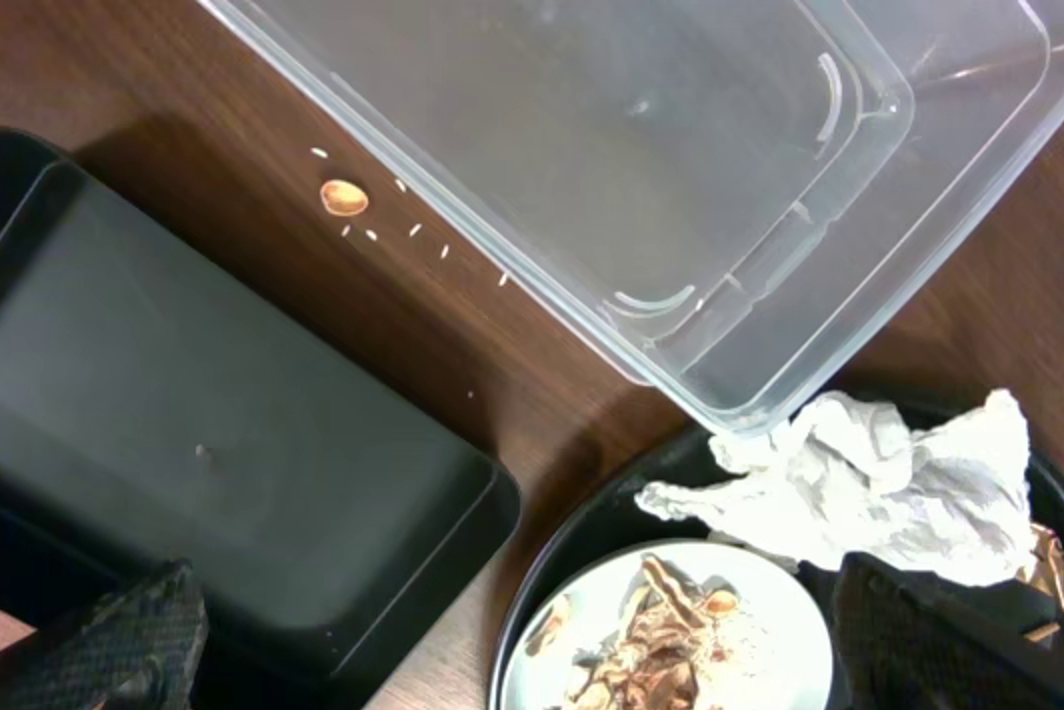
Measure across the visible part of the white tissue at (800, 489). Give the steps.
Actual size ≈ 20.7 cm
Endpoints: (640, 492), (1026, 487)
Size in pixels = √((1026 - 640)² + (492 - 487)²) = 386 px
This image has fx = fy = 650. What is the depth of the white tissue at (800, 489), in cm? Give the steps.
Distance from the camera = focal length × actual size / size in pixels = 650 × 20.7 / 386 = 34.9 cm
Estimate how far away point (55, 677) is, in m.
0.066
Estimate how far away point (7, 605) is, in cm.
28.7
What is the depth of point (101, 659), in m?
0.072
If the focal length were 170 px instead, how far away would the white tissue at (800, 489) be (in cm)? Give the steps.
Distance from the camera = focal length × actual size / size in pixels = 170 × 20.7 / 386 = 9.1 cm
